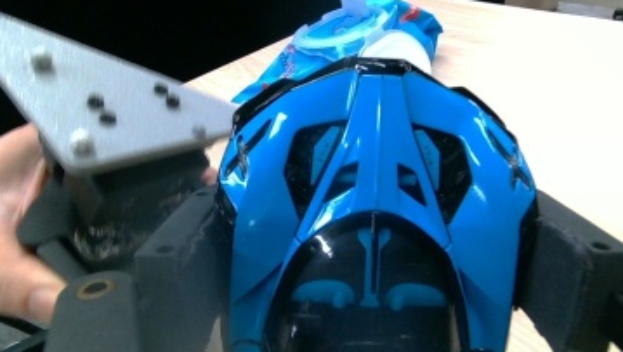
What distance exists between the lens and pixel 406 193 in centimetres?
6.8

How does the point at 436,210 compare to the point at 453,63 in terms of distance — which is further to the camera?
the point at 453,63

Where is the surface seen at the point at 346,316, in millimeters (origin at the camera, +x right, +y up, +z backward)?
(7, -27, -72)

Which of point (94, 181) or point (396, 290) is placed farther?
point (94, 181)

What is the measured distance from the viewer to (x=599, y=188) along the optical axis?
0.789 ft

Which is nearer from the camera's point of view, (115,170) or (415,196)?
(415,196)

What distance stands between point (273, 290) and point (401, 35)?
33.7 centimetres

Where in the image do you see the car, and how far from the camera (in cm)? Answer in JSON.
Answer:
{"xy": [375, 174], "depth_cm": 6.8}

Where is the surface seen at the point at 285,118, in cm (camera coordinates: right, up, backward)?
(-0.5, 1.1, -7.2)

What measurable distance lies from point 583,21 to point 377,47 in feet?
0.89

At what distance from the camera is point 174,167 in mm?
129

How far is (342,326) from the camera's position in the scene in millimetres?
72

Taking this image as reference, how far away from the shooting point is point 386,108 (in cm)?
6.9

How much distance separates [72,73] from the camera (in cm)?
12.3

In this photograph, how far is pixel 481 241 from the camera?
0.227 ft

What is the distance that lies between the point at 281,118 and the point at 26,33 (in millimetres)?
109

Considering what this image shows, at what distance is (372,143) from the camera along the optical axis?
0.225 ft

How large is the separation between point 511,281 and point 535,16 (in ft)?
1.66
